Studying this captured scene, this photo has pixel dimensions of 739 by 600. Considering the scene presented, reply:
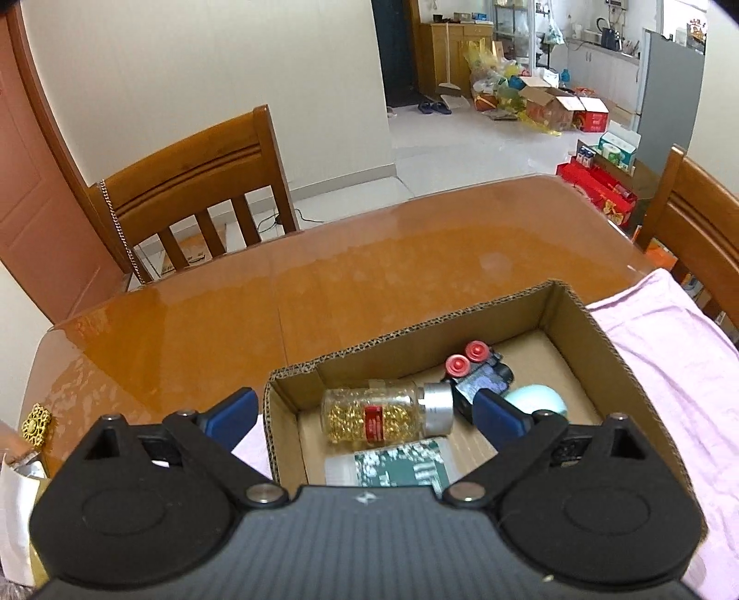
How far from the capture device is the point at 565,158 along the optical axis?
80.11 inches

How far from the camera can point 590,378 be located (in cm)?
23.7

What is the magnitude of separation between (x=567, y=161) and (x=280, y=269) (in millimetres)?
2419

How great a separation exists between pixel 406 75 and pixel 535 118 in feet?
5.059

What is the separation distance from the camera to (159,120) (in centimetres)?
133.3

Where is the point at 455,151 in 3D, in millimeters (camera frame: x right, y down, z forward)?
(642, -1129, 2204)

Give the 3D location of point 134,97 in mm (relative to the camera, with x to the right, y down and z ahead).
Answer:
(-1163, -1072, 1184)

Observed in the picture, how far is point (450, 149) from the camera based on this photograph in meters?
2.226

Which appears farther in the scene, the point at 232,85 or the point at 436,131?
the point at 436,131

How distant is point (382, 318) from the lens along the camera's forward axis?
34.6 centimetres

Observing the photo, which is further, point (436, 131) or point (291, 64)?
point (436, 131)

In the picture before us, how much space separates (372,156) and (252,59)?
0.919 m

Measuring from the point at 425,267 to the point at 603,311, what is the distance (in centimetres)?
21.0

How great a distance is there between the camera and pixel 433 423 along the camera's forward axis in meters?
0.221

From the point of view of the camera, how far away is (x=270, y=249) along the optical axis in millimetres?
447

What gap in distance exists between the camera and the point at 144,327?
0.385 m

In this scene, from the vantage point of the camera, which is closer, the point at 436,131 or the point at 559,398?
the point at 559,398

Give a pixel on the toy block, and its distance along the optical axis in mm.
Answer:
(481, 376), 245 mm
